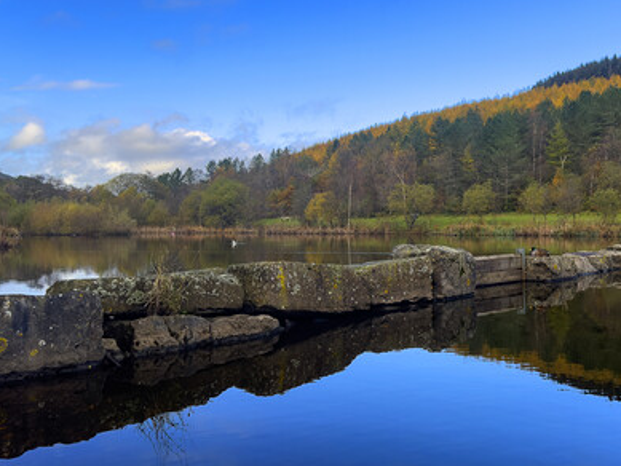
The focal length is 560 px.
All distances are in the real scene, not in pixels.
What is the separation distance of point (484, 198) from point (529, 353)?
67.2 m

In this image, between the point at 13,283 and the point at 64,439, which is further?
the point at 13,283

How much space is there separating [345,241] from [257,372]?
44337 mm

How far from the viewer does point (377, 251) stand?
123 ft

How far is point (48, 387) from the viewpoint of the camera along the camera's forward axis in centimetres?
841

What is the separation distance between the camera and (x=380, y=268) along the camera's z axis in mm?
13827

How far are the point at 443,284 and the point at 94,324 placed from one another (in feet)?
29.5

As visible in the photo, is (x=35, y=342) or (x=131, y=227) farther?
(x=131, y=227)

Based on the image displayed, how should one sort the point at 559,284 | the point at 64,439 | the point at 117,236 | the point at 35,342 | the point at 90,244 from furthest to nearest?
the point at 117,236
the point at 90,244
the point at 559,284
the point at 35,342
the point at 64,439

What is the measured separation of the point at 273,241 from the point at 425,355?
47.2 m

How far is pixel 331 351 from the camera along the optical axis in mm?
10051

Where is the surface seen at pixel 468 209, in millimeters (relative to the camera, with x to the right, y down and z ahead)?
(21607, -3133, 75039)

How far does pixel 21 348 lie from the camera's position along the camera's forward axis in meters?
8.75

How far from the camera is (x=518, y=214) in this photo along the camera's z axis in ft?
249

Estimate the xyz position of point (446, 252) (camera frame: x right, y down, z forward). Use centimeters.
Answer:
(378, 56, 1536)

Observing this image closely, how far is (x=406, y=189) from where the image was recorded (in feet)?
258

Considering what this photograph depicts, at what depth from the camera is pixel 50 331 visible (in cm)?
898

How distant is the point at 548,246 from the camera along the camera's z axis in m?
39.7

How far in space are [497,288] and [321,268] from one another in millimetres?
8183

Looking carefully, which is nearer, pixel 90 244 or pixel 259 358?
pixel 259 358

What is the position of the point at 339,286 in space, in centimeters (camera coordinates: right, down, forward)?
(66, 118, 1250)

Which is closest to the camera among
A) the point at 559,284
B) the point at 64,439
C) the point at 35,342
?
the point at 64,439

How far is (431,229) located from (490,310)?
2279 inches
